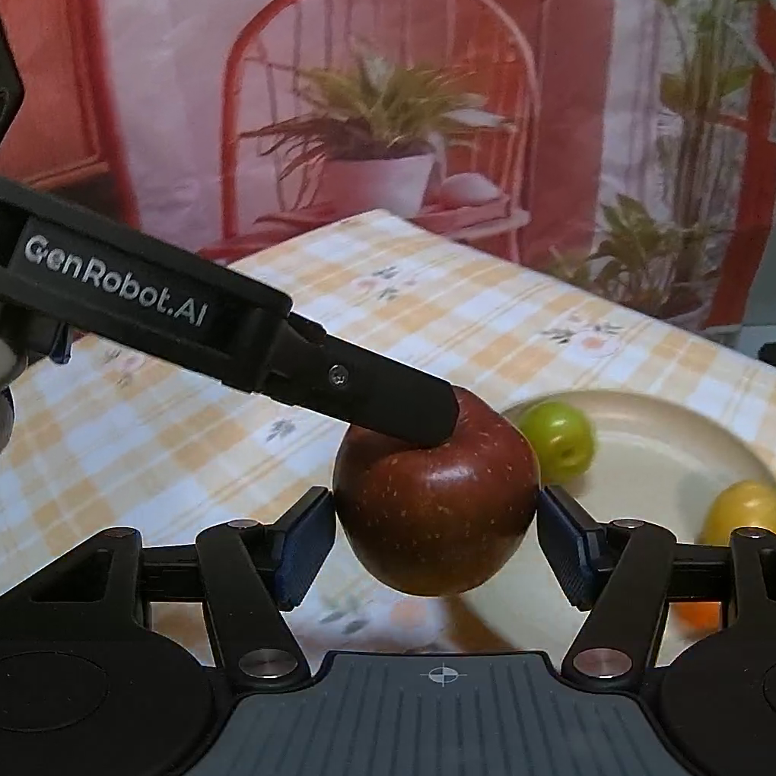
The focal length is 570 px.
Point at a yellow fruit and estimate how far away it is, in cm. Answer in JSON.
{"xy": [748, 503], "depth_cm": 24.4}
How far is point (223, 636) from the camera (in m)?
0.06
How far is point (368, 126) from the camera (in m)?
0.66
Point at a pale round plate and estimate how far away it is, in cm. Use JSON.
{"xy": [663, 462], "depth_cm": 32.2}
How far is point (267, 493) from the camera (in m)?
0.32
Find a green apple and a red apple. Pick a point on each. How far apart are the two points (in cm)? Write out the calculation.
Green apple: at (558, 430), depth: about 29.5 cm
Red apple: at (434, 520), depth: about 12.4 cm
Gap in the image plane: about 6.5 cm
Depth gap = 29.5 - 12.4 = 17.1 cm
Distance = sqrt(gap in the image plane^2 + depth gap^2) = sqrt(6.5^2 + 17.1^2) = 18.3 cm
